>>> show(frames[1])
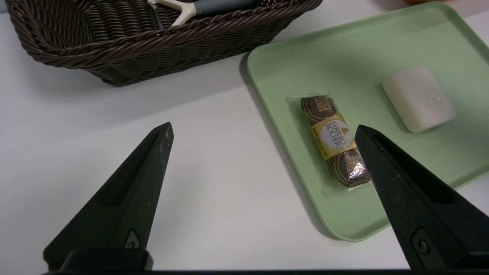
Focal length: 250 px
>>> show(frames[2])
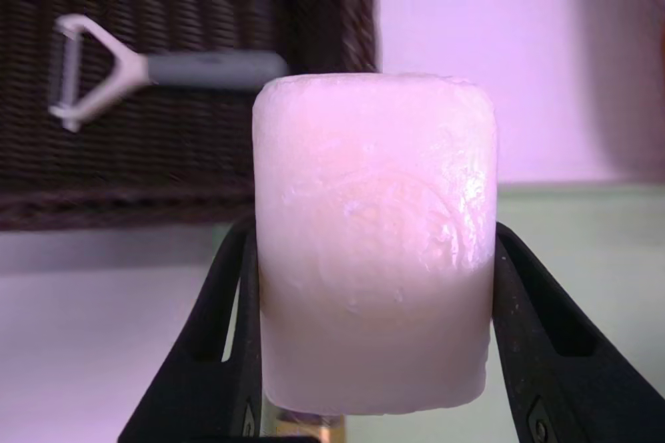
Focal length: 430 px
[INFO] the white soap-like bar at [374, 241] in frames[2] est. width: 6.4cm
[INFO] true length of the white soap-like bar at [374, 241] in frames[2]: 9.2cm
